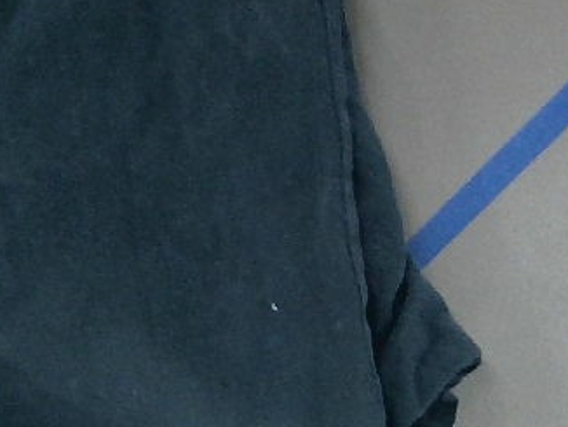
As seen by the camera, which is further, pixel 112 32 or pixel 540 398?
pixel 540 398

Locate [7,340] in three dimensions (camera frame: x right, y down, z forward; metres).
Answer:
(-0.087, 0.040, 0.253)

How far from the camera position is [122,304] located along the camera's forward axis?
0.247 metres

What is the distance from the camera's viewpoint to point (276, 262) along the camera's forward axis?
241mm

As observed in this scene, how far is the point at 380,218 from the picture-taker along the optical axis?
0.243 m

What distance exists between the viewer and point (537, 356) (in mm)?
261

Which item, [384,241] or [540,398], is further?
[540,398]

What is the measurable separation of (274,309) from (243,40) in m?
0.080

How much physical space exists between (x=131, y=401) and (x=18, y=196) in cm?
7.3

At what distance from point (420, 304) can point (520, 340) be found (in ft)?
0.132

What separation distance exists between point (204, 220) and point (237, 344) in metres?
0.039

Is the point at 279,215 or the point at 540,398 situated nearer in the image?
the point at 279,215

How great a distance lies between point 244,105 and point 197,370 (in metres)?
0.081

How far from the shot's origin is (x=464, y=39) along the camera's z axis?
0.805 feet

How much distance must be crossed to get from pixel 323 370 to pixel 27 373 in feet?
0.310

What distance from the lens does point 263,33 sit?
238 mm

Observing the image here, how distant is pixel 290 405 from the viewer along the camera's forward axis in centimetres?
24.2

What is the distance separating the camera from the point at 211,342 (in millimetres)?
244

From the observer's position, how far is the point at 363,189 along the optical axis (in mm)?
242

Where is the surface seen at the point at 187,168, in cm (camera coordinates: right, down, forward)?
(-2.9, -1.4, 24.4)

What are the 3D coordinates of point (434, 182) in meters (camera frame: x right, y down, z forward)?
(0.047, -0.010, 0.253)
